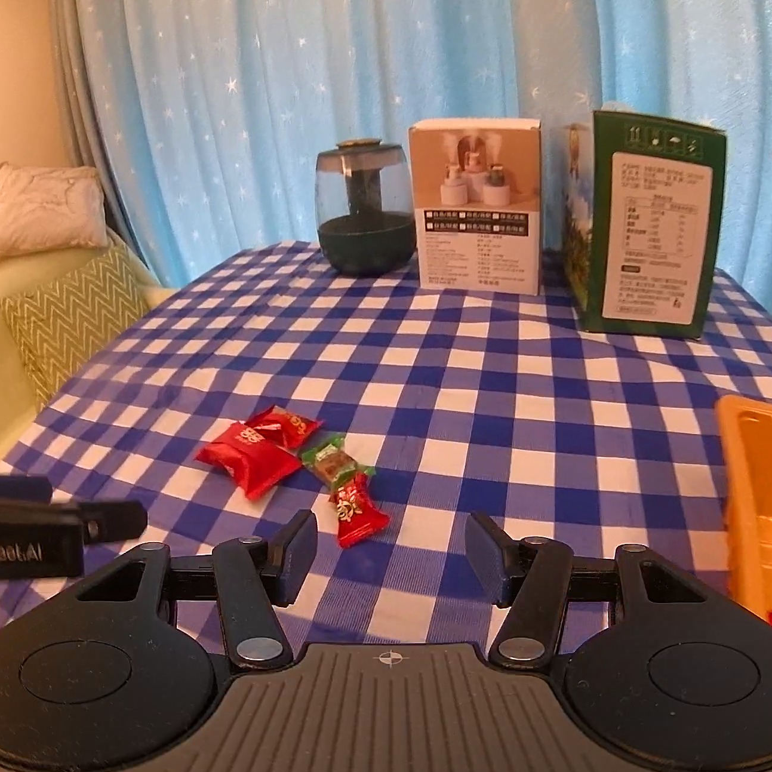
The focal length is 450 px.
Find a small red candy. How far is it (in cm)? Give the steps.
Position in the image: (257, 464)
Edge pixels: (234, 479), (265, 438)
Span in the image = √((265 - 234)² + (479 - 438)²) = 51 px
Actual span ≈ 3.3 cm
Distance = focal length · actual span / span in the image = 450 · 3.3 / 51 = 29.1 cm
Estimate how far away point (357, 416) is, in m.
0.32
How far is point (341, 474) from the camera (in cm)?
26.0
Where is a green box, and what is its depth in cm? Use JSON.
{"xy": [645, 179], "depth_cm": 28.2}
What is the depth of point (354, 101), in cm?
66.0
